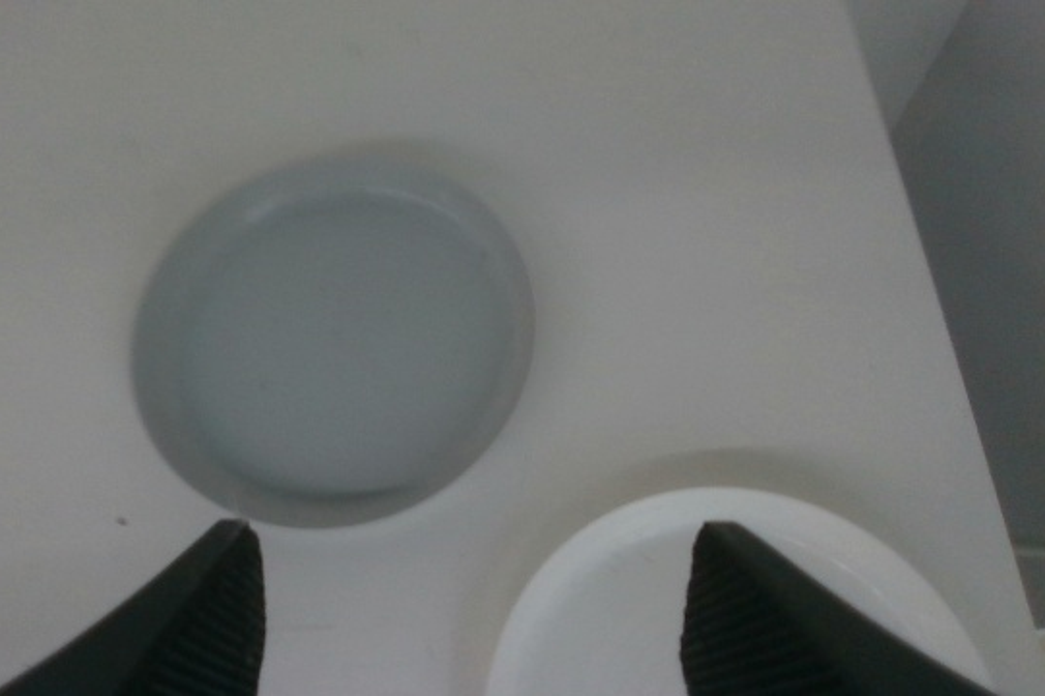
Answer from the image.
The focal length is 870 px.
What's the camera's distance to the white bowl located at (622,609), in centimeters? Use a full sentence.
The camera sees the white bowl located at (622,609) at a depth of 36.5 centimeters.
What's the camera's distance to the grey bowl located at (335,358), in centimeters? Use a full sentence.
The camera sees the grey bowl located at (335,358) at a depth of 41.5 centimeters.
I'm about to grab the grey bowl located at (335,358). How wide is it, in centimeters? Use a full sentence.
The grey bowl located at (335,358) has a width of 19.2 centimeters.
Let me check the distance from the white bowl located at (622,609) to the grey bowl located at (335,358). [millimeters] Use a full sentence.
As the crow flies, the white bowl located at (622,609) to the grey bowl located at (335,358) is 170 millimeters.
